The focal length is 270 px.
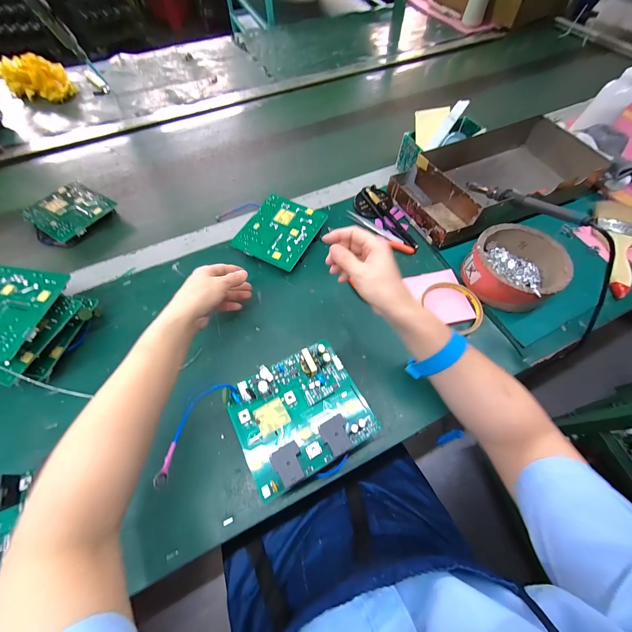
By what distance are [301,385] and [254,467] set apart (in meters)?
0.089

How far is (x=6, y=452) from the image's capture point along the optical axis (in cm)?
33.7

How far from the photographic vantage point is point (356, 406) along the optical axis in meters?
0.285

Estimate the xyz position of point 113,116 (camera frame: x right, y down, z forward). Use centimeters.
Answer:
(-51.7, -50.9, 68.9)

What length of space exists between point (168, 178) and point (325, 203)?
0.343 meters

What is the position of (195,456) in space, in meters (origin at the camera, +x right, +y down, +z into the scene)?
(-0.140, 0.162, 0.312)

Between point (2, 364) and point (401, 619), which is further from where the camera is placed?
point (2, 364)

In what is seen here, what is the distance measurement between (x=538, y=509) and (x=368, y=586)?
151 mm

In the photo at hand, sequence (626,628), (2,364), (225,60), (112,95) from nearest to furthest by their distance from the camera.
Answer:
(626,628) → (2,364) → (112,95) → (225,60)

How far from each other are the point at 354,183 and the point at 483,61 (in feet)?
3.035

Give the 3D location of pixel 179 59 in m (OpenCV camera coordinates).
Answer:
(-0.407, -0.763, 0.804)

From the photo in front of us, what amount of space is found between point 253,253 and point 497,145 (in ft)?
1.709

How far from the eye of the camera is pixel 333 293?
412 millimetres

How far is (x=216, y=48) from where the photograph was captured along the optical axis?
0.838 m

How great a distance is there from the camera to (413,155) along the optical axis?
0.494m

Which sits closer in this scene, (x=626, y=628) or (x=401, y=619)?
(x=626, y=628)

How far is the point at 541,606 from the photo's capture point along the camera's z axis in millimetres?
180

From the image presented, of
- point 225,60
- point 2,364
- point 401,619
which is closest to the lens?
point 401,619

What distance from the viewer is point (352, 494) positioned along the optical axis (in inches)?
16.83

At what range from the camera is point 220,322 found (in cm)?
38.8

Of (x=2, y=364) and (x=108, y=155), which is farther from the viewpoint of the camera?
(x=108, y=155)

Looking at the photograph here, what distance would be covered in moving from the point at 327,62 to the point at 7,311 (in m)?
0.962

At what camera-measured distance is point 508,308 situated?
15.06 inches
